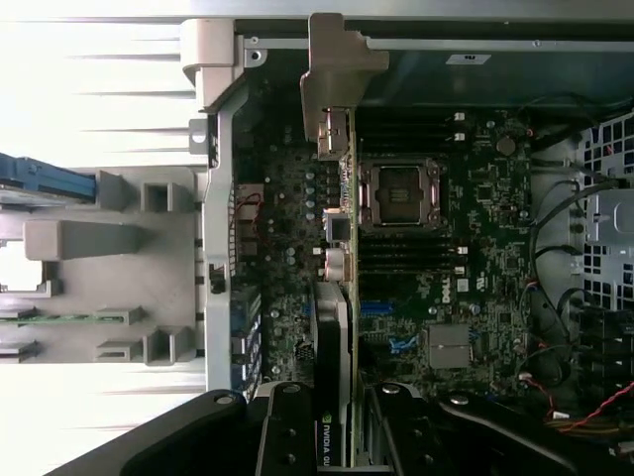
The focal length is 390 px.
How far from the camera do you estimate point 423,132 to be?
40.3 centimetres

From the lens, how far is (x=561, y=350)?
1.309 ft

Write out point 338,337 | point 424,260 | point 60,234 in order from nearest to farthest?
point 338,337 < point 60,234 < point 424,260

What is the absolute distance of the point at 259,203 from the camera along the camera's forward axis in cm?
37.4

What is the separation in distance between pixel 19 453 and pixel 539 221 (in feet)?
2.027

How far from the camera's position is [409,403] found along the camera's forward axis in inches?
3.93

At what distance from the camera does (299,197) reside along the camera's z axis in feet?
1.322

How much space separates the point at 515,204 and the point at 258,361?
31.1 cm

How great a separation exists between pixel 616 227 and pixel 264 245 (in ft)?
1.045

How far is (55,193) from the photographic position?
0.323 meters

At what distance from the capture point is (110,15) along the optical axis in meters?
0.414

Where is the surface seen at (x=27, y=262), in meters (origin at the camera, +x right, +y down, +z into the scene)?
(-0.296, 0.020, 0.395)

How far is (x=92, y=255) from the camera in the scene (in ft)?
1.066

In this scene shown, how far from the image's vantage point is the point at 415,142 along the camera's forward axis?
40.3cm

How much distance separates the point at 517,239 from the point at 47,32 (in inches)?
21.64

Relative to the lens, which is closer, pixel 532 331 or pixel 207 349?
pixel 207 349

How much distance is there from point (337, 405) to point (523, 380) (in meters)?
0.363

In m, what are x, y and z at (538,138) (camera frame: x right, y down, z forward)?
(0.243, -0.114, 0.423)

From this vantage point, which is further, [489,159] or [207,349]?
[489,159]

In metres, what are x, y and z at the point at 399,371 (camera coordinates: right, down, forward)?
(0.088, 0.135, 0.409)

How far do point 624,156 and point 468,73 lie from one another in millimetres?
183

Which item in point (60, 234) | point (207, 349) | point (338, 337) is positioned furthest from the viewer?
point (60, 234)
